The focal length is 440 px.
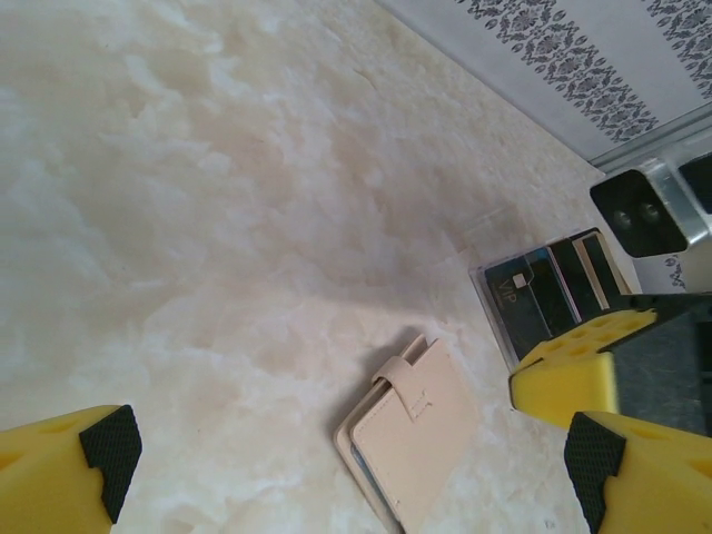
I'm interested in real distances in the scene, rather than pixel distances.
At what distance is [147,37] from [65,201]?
0.391 ft

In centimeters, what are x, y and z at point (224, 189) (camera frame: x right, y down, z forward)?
(-7.2, -4.7, 25.1)

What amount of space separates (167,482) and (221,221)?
0.132 meters

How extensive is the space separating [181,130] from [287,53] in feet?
0.413

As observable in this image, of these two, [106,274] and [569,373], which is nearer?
[569,373]

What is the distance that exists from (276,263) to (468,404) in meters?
0.168

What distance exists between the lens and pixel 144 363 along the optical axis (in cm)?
19.5

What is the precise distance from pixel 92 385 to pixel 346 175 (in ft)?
0.704

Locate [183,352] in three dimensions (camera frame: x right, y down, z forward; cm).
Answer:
(-7.9, 3.9, 20.7)

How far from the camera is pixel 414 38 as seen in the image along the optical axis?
18.49 inches

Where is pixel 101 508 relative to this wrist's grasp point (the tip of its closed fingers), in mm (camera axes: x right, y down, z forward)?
(-48, 11, -11)

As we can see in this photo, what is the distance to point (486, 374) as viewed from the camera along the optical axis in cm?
35.7

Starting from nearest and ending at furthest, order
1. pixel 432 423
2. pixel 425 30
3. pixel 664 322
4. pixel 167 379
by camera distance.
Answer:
pixel 664 322
pixel 167 379
pixel 432 423
pixel 425 30

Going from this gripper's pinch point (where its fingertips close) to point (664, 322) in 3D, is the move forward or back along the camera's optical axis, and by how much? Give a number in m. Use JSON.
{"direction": "forward", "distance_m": 0.063}

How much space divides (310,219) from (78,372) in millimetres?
159

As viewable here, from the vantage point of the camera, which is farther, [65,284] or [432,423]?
[432,423]

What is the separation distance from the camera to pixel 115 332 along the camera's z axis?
191mm

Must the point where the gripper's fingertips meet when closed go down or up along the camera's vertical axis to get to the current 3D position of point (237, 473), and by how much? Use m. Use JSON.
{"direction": "down", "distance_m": 0.061}

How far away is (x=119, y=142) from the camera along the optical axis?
0.220 metres

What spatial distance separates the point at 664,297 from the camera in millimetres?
189

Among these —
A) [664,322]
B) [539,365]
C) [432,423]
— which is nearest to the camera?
[664,322]

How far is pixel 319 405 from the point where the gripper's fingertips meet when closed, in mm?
159

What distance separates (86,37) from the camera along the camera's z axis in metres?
0.227

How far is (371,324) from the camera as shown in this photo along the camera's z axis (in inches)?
11.52

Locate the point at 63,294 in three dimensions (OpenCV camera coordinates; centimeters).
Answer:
(-12.0, 1.0, 18.3)

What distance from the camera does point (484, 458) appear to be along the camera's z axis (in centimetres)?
32.2

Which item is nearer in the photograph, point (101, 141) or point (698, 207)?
point (698, 207)
